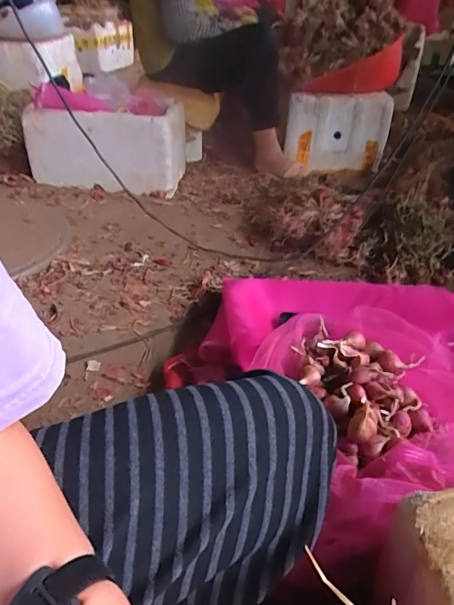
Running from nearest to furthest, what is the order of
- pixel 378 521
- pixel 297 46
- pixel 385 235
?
pixel 378 521 → pixel 385 235 → pixel 297 46

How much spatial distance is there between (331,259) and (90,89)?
98.1 centimetres

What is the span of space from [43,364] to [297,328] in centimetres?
45.4

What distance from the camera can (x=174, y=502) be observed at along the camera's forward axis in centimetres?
36.4

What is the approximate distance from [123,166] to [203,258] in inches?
20.39

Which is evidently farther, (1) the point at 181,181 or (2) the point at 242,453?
(1) the point at 181,181

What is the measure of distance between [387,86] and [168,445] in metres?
1.83

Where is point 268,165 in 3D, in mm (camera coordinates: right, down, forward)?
(159, -527, 1719)

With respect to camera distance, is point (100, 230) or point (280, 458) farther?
point (100, 230)

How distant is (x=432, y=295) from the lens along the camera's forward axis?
92.2 cm

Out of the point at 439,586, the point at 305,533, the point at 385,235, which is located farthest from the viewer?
the point at 385,235

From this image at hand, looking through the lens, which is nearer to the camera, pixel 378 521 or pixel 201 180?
pixel 378 521

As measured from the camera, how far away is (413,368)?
2.094 ft

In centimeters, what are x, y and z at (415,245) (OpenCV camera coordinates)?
(51.1, -15.4, 121.1)

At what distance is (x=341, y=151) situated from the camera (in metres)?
1.83

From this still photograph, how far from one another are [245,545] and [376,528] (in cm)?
15.3

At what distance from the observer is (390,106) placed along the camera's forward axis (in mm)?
1747

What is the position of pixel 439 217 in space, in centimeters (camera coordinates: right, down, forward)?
(57.0, -22.9, 119.6)

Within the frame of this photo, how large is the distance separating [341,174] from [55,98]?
1076 mm

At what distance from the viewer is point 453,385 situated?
598 millimetres

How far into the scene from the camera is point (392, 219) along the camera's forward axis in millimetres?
1180

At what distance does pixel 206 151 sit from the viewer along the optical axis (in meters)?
1.87

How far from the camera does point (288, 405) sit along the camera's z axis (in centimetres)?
43.7
